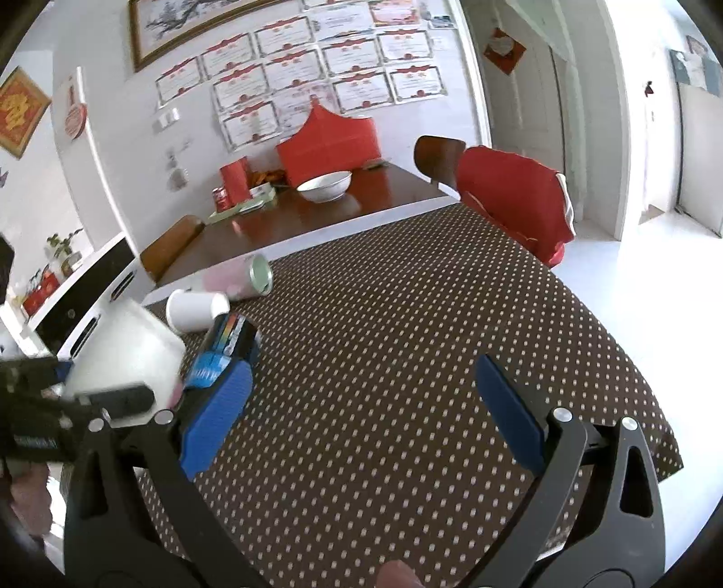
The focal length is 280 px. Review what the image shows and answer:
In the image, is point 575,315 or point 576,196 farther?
point 576,196

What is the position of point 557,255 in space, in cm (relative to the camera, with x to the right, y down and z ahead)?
(36.0, -4.4, 42.4)

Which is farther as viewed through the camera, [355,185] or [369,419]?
[355,185]

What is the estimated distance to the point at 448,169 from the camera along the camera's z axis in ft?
2.854

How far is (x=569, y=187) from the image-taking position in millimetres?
1628

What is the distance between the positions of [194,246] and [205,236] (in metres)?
0.072

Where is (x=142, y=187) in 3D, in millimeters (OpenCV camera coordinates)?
(-1239, -511, 1135)

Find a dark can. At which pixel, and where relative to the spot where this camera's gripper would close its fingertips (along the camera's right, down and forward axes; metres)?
(231, 339), offset (-0.142, 0.029, 0.141)

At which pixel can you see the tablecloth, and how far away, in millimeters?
(384,317), 331 millimeters

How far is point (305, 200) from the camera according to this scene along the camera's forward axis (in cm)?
88.7

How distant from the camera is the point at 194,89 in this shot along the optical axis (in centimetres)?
95.0

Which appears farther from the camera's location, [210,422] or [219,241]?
[219,241]

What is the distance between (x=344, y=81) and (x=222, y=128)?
0.633 metres

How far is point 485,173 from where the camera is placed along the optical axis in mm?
644

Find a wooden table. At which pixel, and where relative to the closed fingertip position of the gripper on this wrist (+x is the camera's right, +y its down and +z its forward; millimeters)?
[316, 213], offset (-126, -215, 608)

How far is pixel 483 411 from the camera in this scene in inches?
7.93

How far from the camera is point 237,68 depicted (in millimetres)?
948

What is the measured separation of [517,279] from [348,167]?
0.954 metres

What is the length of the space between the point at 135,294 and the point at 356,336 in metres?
1.602

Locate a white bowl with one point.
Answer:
[324, 186]

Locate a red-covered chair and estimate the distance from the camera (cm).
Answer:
(515, 204), 53.2 cm

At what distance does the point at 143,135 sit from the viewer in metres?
0.990
